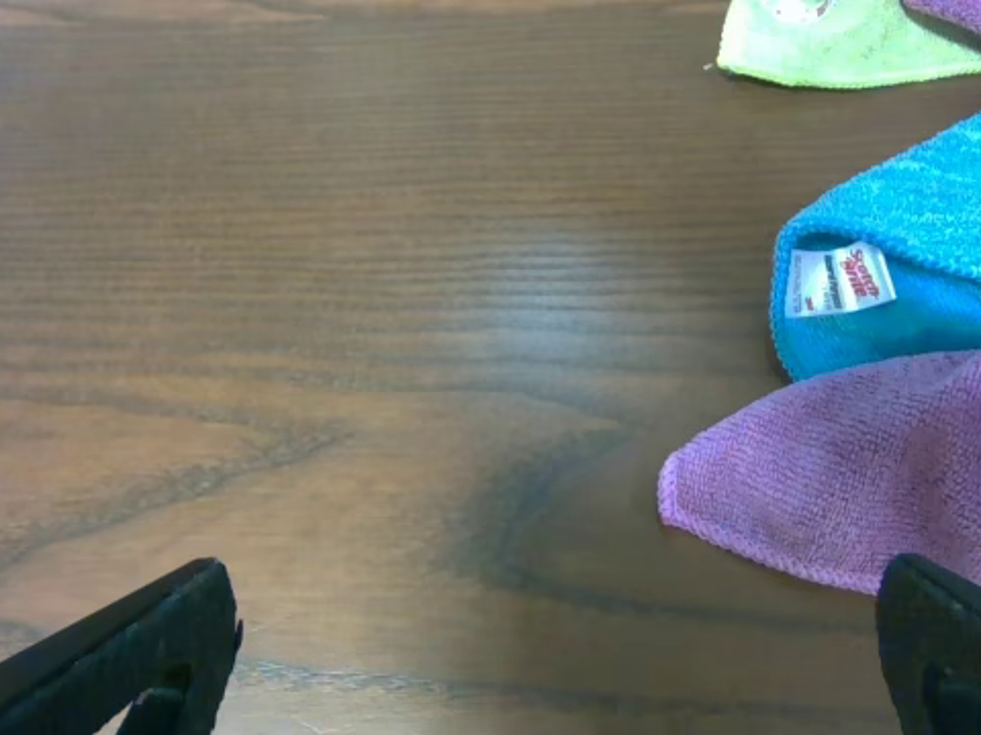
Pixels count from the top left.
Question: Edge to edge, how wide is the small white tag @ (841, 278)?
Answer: 1.9 cm

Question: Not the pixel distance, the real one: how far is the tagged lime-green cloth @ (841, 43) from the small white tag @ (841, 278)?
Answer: 9.9 cm

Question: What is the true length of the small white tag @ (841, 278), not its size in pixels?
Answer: 2.7 cm

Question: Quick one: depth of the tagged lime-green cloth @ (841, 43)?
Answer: 23.6 cm

